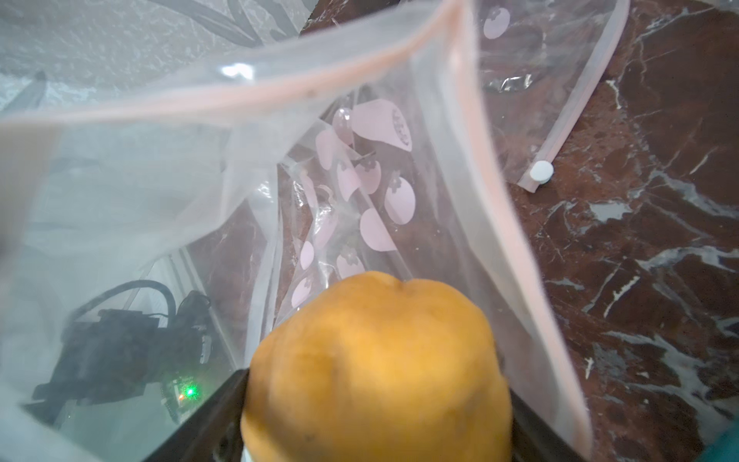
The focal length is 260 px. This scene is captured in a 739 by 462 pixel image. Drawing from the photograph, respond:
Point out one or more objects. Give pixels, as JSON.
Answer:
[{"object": "potato", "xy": [375, 367]}]

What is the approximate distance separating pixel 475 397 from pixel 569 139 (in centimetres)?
22.5

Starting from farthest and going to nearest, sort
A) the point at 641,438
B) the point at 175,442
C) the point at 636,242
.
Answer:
the point at 636,242, the point at 641,438, the point at 175,442

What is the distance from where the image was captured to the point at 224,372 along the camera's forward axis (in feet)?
0.934

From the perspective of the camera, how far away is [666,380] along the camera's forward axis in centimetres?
15.0

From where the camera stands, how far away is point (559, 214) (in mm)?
199

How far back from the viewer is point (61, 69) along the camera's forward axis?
0.384 metres

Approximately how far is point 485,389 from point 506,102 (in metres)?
0.244

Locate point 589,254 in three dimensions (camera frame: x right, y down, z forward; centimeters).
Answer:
(16.2, 1.4, 18.3)

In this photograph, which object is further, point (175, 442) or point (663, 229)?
point (663, 229)

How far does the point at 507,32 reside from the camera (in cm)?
25.3

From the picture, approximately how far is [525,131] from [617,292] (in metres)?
0.131

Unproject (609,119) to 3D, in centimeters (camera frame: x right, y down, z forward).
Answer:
(19.0, -8.1, 19.8)

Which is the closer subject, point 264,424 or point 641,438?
point 264,424

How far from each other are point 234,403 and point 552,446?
88 millimetres

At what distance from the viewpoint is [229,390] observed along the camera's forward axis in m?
0.082

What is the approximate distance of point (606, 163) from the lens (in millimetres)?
192

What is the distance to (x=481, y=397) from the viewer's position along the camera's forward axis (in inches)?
2.72
